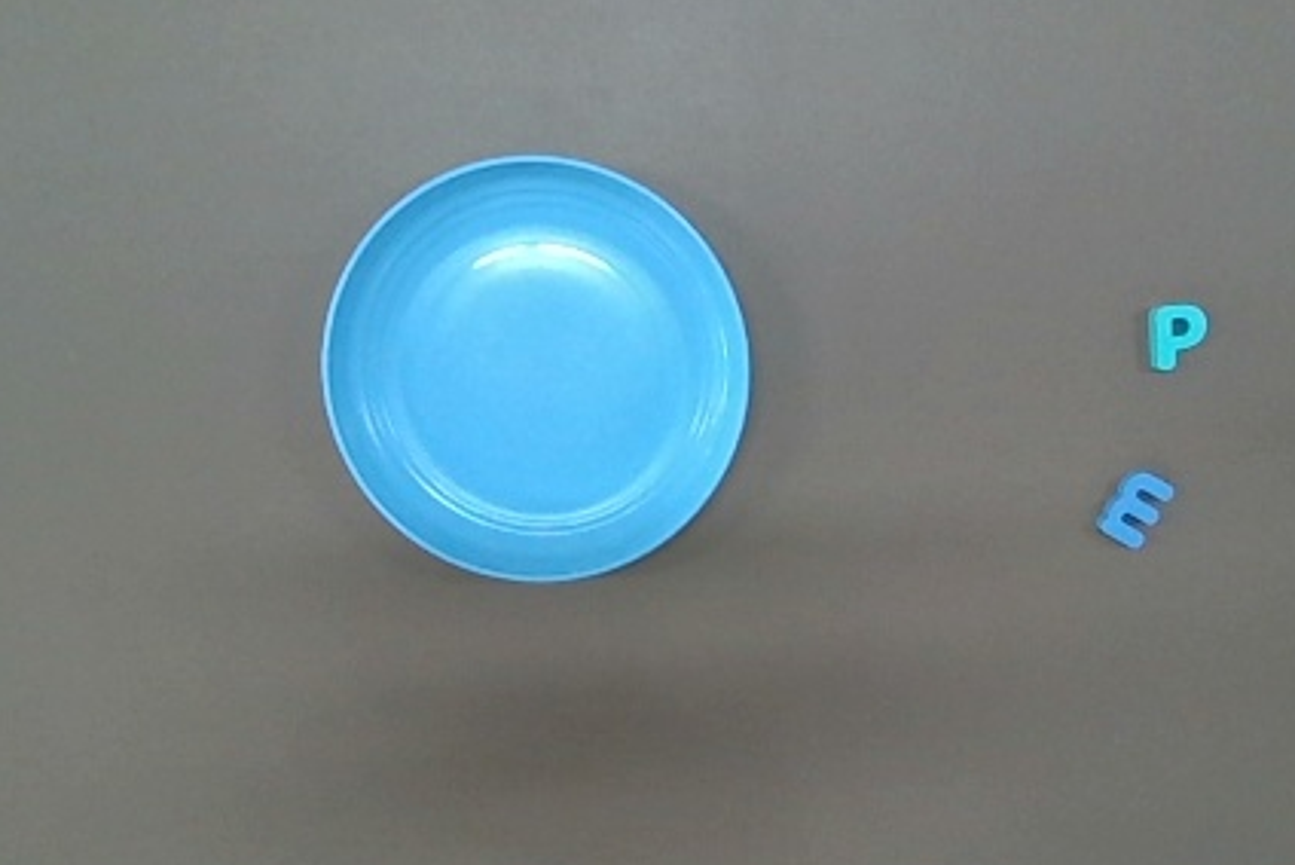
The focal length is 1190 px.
- would the blue plate at (536,343) be more than 8 centimetres across
(Y/N)
= Y
